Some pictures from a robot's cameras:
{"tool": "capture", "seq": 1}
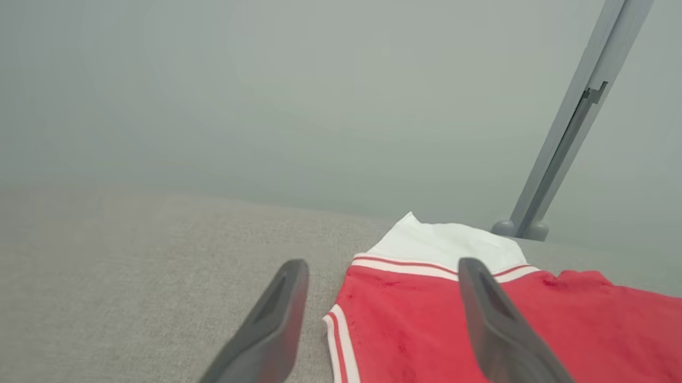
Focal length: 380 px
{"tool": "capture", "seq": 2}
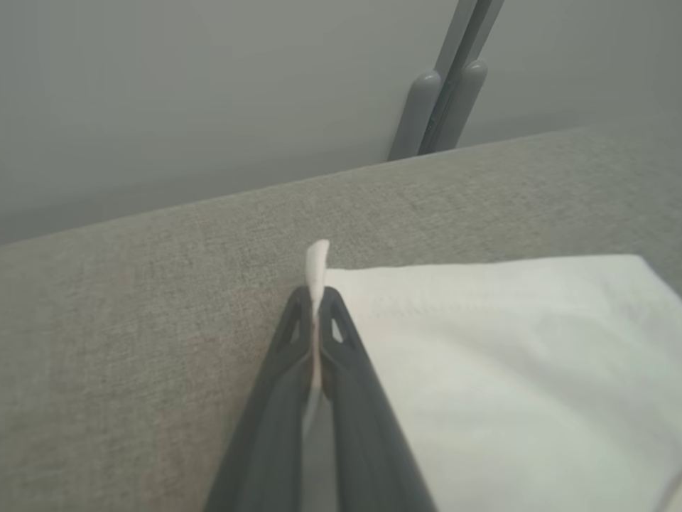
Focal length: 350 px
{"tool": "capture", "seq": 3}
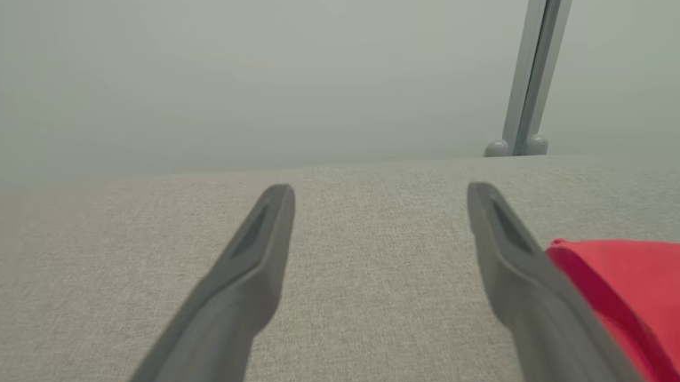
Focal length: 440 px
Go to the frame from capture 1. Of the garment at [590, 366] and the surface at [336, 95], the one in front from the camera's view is the garment at [590, 366].
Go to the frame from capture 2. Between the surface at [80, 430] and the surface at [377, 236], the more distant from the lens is the surface at [377, 236].
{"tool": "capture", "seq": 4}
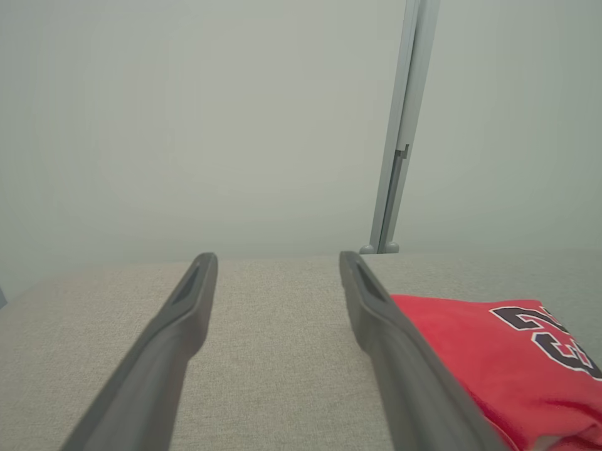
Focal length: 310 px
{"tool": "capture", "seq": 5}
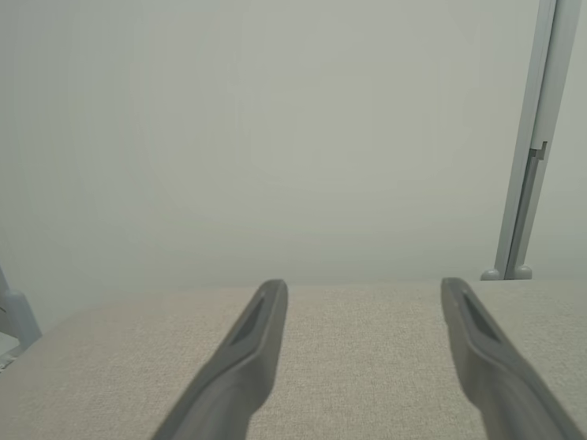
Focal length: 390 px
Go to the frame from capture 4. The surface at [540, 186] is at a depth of 86.1 centimetres.
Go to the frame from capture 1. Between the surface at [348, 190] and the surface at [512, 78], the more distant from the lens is the surface at [348, 190].
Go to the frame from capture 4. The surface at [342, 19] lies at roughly 64.0 centimetres from the camera.
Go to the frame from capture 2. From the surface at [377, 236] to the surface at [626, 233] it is 10.3 centimetres.
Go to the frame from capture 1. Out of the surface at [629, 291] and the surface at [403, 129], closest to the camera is the surface at [629, 291].
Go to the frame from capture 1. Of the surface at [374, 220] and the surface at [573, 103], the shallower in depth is the surface at [374, 220].
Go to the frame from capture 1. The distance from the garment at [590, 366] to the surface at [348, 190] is 48.6 centimetres.
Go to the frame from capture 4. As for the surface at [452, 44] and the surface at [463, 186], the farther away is the surface at [463, 186].
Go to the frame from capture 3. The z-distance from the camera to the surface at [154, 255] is 29.2 centimetres.
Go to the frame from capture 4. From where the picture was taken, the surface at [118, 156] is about 64.7 centimetres away.
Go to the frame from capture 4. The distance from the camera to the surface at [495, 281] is 45.3 centimetres.
